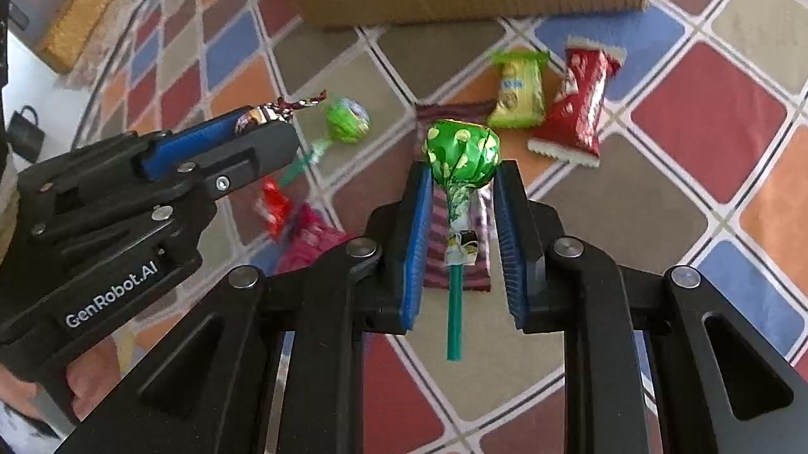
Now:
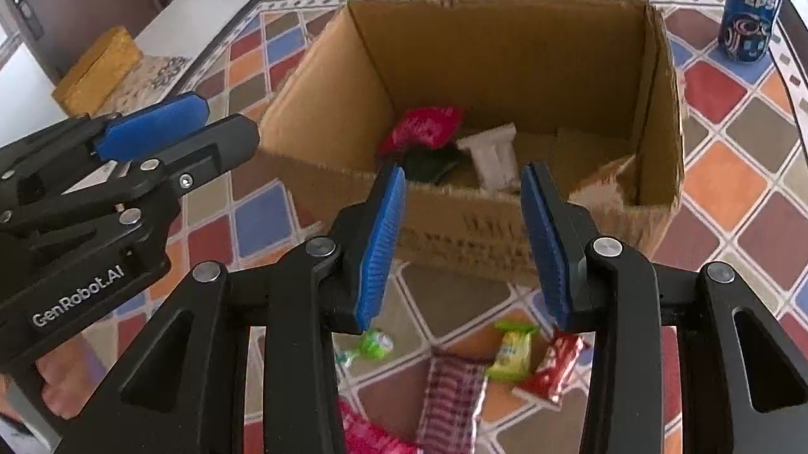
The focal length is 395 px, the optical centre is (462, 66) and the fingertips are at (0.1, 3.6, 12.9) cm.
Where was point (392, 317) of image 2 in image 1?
[368, 86]
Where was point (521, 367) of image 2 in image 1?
[534, 109]
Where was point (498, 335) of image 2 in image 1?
[497, 69]
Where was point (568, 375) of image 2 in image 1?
[597, 114]
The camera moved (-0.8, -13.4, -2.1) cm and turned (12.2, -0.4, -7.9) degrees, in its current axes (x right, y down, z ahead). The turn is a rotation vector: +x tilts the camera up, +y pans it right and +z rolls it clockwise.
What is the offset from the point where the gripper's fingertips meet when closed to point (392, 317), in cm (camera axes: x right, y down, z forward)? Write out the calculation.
Same point in image 1: (368, 86)
Lens distortion: too large to triangulate
Depth ≈ 25.4 cm
Right of the camera ≈ -5.3 cm
Down from the camera ≈ 19.1 cm
Offset = (right, down, depth) - fingertips = (-5.3, 19.1, 25.4) - (0.1, 3.6, 12.9) = (-5.4, 15.5, 12.5) cm
Is that point where the fingertips would close? no
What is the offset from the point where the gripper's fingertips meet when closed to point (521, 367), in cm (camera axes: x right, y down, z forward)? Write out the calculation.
Same point in image 1: (534, 109)
Lens distortion: too large to triangulate
Depth ≈ 20.2 cm
Right of the camera ≈ 3.9 cm
Down from the camera ≈ 19.8 cm
Offset = (right, down, depth) - fingertips = (3.9, 19.8, 20.2) - (0.1, 3.6, 12.9) = (3.8, 16.2, 7.3) cm
Is that point where the fingertips would close? no
